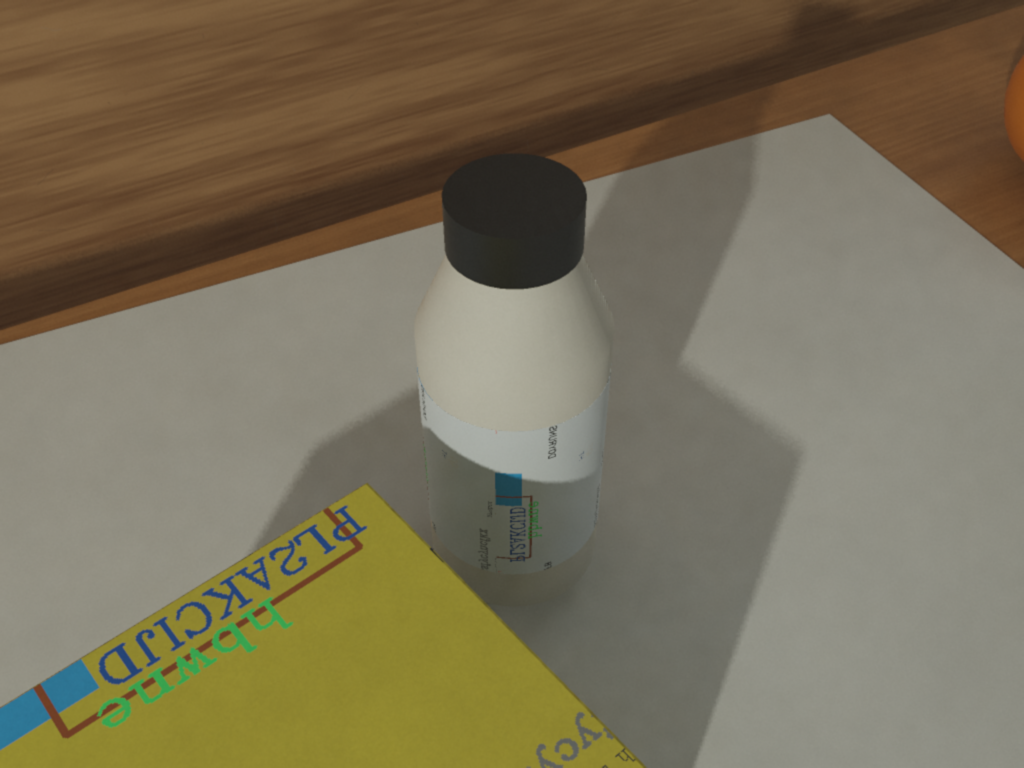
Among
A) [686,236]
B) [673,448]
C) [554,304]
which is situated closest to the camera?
[554,304]

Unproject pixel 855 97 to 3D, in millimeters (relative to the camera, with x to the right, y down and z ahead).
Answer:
(150, -125, 477)

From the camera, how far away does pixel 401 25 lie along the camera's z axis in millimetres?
697

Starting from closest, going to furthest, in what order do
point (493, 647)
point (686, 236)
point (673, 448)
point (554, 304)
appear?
point (493, 647) < point (554, 304) < point (673, 448) < point (686, 236)

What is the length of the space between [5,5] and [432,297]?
452 millimetres

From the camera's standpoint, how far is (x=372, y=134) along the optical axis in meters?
0.739

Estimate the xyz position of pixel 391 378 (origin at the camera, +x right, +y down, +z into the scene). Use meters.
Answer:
(-0.039, -0.002, 0.353)

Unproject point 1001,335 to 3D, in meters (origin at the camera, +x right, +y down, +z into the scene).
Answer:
(0.165, -0.016, 0.367)

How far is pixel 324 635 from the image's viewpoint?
0.203 meters

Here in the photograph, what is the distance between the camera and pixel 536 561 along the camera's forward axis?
279 millimetres

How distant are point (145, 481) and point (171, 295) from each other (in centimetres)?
8.6

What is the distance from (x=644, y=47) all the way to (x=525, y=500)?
622 millimetres

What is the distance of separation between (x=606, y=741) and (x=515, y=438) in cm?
7.6

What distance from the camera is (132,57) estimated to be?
62.4 centimetres

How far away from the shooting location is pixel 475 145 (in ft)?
2.588

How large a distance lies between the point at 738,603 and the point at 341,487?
118mm

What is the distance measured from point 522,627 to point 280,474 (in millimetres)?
89

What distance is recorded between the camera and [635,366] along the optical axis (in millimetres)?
357

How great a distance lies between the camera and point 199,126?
67.2 cm

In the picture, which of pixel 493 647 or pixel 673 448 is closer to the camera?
pixel 493 647

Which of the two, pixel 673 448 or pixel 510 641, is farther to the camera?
pixel 673 448

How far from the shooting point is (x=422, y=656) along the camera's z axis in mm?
200

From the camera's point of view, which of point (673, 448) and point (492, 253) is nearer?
point (492, 253)
